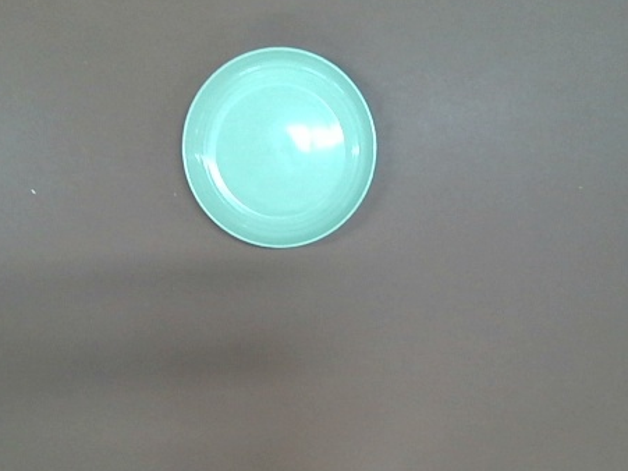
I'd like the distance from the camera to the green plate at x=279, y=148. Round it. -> 57cm
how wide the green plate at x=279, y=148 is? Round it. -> 20cm
